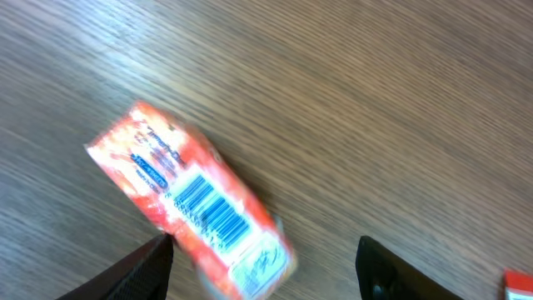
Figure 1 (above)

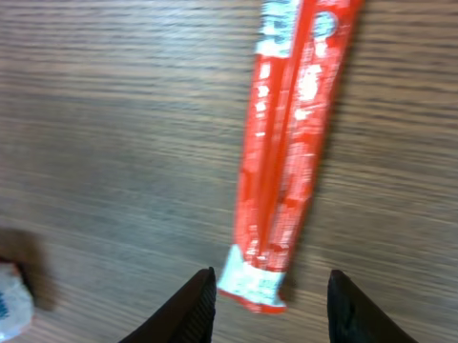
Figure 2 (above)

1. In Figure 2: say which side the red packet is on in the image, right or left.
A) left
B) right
B
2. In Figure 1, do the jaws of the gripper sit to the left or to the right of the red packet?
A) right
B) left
A
